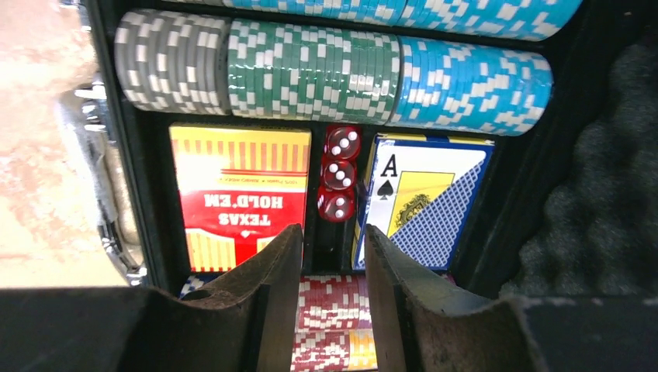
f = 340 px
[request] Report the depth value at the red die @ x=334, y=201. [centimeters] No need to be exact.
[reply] 18 cm.
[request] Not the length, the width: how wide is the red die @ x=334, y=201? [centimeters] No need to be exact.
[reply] 2 cm.
